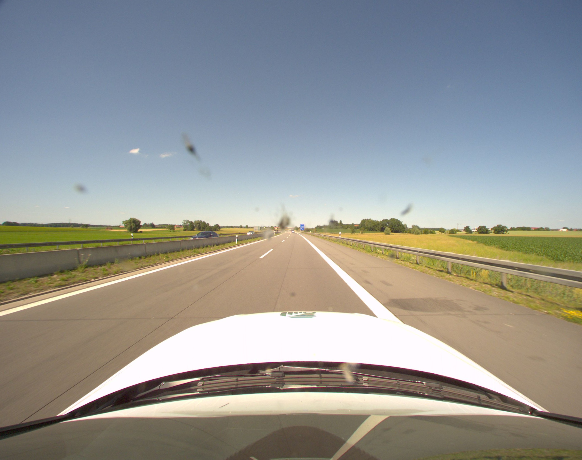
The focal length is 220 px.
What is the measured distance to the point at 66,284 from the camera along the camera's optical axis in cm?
643

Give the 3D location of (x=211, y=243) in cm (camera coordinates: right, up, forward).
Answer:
(-784, -138, 2052)

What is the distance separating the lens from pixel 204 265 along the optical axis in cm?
997

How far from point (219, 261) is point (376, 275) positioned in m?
7.68

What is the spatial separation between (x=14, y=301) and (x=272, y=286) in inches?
237

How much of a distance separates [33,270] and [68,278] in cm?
98

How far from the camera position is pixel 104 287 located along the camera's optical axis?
6.18 m

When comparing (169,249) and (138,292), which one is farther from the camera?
(169,249)

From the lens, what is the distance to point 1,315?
4196mm

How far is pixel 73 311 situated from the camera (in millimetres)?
4292

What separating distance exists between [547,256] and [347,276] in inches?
1585

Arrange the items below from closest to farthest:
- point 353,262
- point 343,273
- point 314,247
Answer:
1. point 343,273
2. point 353,262
3. point 314,247

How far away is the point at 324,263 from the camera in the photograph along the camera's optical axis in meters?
10.0

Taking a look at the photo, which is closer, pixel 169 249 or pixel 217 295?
pixel 217 295

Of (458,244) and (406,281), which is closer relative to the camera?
(406,281)

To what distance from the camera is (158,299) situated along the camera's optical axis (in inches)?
196

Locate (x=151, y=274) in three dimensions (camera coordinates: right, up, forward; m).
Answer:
(-5.22, -1.64, 7.90)

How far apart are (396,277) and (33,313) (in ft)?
28.4

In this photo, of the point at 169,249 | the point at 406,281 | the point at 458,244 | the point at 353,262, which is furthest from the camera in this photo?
the point at 458,244

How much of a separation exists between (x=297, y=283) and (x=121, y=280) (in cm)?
579

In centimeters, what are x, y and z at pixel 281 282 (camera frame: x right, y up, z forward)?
(-41, -156, 634)

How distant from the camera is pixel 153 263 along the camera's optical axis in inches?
410

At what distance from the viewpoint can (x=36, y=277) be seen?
21.4 ft
